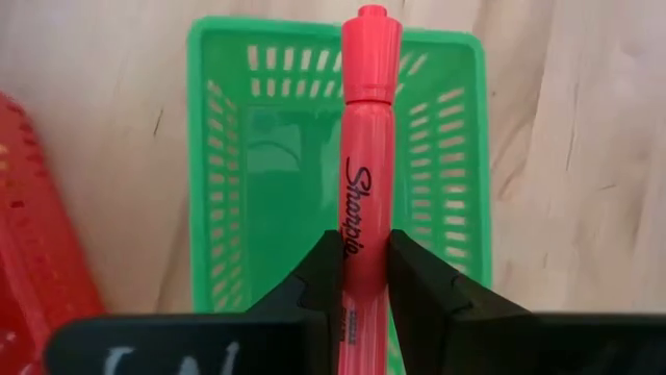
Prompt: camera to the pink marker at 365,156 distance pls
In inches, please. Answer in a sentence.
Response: In this image, the depth of the pink marker at 365,156 is roughly 3.8 inches.

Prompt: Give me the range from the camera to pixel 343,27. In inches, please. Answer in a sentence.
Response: In camera coordinates, pixel 343,27 has a depth of 4.0 inches.

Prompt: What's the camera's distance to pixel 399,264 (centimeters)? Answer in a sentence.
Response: The distance between the lens and pixel 399,264 is 8.5 centimeters.

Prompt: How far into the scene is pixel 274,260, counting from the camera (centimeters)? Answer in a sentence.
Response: Seen from the camera, pixel 274,260 lies at a depth of 17.2 centimeters.

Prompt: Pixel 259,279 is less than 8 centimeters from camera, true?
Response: No.

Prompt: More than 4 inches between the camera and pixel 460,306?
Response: No.

